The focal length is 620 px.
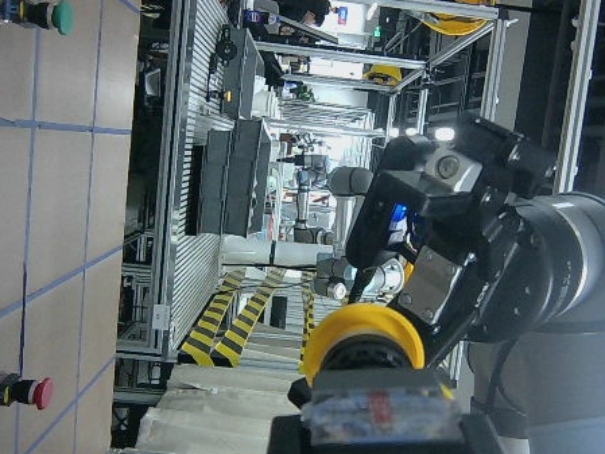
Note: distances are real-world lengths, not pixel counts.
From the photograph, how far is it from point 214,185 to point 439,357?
6.292 ft

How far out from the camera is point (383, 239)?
0.34 metres

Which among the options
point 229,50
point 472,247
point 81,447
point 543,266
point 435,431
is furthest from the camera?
point 229,50

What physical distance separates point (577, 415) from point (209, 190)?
6.003 ft

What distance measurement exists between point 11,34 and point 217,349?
1.54 m

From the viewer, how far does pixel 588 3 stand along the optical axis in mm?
1270

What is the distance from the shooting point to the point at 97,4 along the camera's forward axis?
1036 mm

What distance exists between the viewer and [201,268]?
250.3cm

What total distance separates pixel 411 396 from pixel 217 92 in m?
2.34

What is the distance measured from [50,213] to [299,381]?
0.78 meters

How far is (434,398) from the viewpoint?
0.487 feet

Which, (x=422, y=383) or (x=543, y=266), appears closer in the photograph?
(x=422, y=383)

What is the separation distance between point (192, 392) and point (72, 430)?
1.44 m

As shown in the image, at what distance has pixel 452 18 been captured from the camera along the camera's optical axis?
6.520 feet

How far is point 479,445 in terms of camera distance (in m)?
0.14

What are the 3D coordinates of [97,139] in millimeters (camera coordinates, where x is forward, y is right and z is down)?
(1111, -358, -153)

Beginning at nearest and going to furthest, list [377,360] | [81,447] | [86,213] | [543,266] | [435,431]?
[435,431] → [377,360] → [543,266] → [86,213] → [81,447]

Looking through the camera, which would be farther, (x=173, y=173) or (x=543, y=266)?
(x=173, y=173)

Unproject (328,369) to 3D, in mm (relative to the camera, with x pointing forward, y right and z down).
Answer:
(180, 7, 41)

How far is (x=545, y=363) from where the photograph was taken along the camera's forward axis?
414 millimetres

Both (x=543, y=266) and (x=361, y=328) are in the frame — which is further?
(x=543, y=266)

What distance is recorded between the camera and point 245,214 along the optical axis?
217.5cm

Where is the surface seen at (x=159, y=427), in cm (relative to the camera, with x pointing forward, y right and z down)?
(245.0, -55.2, 77.9)
